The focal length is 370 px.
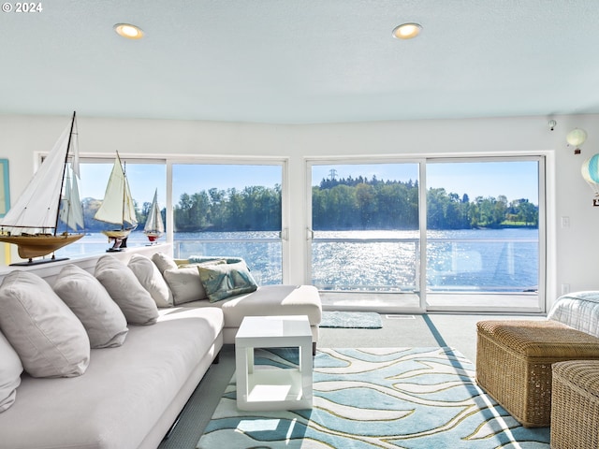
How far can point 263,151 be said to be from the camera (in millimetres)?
4598

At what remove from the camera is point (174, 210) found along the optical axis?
475cm

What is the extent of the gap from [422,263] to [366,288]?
77cm

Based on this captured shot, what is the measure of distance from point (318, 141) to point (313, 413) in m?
3.26

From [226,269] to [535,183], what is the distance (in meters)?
3.90

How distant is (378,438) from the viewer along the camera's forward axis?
6.27 feet

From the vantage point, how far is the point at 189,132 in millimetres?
4527

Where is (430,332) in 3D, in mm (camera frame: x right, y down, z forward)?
(1313, 1080, 3736)

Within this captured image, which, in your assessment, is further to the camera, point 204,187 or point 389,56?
point 204,187

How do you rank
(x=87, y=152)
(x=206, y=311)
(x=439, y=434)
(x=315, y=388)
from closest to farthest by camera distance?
1. (x=439, y=434)
2. (x=315, y=388)
3. (x=206, y=311)
4. (x=87, y=152)

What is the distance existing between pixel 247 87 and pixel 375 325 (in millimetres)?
2684

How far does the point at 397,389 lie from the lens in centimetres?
245

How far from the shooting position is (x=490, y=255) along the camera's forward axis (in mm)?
4809

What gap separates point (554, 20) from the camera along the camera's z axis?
225 centimetres

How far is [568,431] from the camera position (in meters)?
1.70

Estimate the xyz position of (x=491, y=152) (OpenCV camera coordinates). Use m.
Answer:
(2.29, -0.86, 4.46)

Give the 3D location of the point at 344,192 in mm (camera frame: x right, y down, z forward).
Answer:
(583, -415, 4805)

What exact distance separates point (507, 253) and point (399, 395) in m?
3.19

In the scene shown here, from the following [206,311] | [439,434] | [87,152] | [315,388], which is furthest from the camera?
[87,152]

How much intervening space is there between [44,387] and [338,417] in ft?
4.74

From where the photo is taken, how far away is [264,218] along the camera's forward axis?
482 cm

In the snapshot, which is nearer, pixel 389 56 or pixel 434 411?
pixel 434 411

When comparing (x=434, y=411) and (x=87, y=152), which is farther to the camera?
(x=87, y=152)
